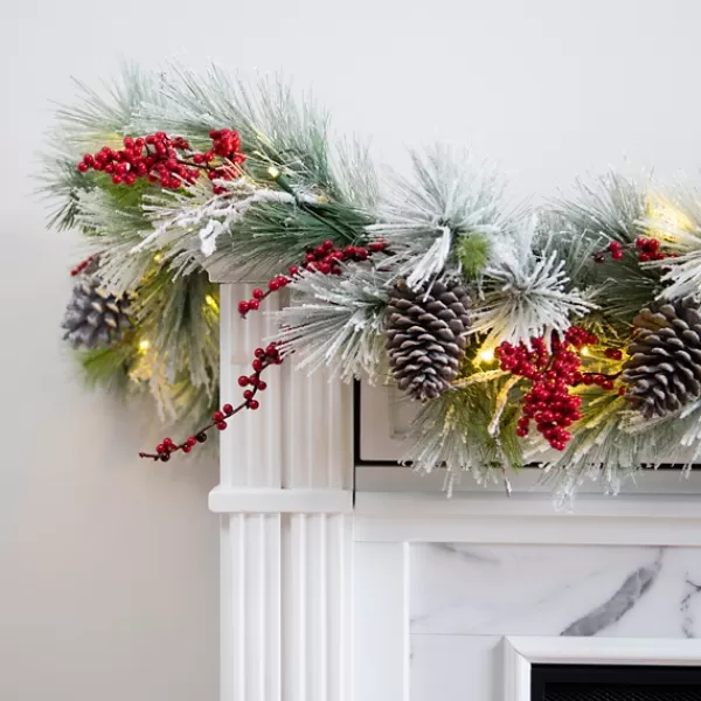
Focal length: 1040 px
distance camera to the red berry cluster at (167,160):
0.712 metres
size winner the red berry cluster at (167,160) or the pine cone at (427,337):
the red berry cluster
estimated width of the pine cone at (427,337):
0.053 metres
